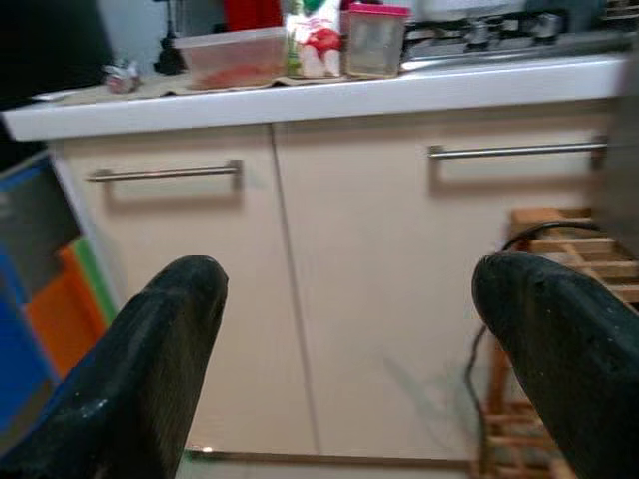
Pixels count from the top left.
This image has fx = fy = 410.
How far from the camera would you say the tub at 235,58 is? Round it. Tell me briefly.
Answer:
Looks like 48 centimeters.
what is distance between the tub at 235,58 and point 325,399
Round it. Tell me briefly.
Answer:
Approximately 56 centimeters.
How far away does point 295,226 sit from the point where this was shot? Round it. Tell me briefly.
Answer:
It's roughly 54 centimeters from the lens.
Let me know the depth of point 85,206. Round it. Tell me briefly.
Answer:
Maybe 56 centimeters.
How far does point 494,376 sit from point 295,226? Round it. Tell me briefly.
Answer:
Best guess: 36 centimeters.
Say the depth of point 494,376. Round it. Tell me briefly.
Answer:
Its depth is about 58 centimeters.
How much further from the camera does point 501,232 appear to be than point 500,330? Round it. Tell me briefly.
Answer:
That's about 42 centimeters.
